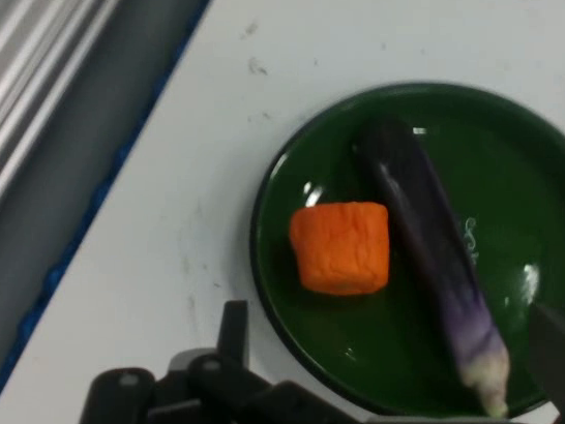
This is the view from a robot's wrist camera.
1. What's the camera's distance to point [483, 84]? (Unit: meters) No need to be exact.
Approximately 0.46m
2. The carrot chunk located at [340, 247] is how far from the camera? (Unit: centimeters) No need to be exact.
Approximately 37cm
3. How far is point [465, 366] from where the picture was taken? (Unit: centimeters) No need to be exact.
Approximately 35cm
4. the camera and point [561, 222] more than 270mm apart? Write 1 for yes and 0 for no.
1
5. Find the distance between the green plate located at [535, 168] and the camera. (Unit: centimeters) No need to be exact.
Approximately 42cm
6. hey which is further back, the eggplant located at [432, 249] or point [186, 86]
Point [186, 86]
